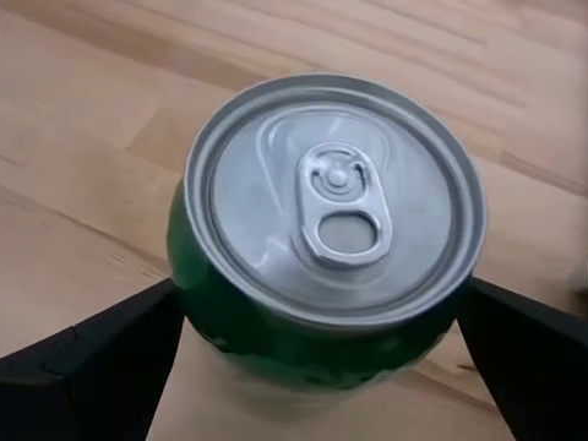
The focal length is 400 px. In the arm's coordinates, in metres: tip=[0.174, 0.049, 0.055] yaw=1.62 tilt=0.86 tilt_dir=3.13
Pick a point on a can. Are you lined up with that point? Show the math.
Can: pixel (327, 226)
Spot straight below the gripper: (324, 290)
Gap right in the image ≈ -0.005 m
Gap up in the image ≈ -0.001 m
Image right, in the arm's axes = (cos(yaw), sin(yaw)) = (cos(1.62), sin(1.62)) = (-0.049, 0.999)
Image up, in the arm's axes = (-sin(yaw), cos(yaw)) = (-0.999, -0.049)
Move = gap right × image right + gap up × image up = -0.005 × (-0.049, 0.999) + (-0.001) × (-0.999, -0.049) = (0.001, -0.005) m
New position = tip + move = (0.174, 0.049) + (0.001, -0.005) = (0.175, 0.044) m
Distance to move = √(0.001² + (-0.005)²) = 0.005 m
Lined up (within 0.02 m)? 0.005 < 0.02, so yes
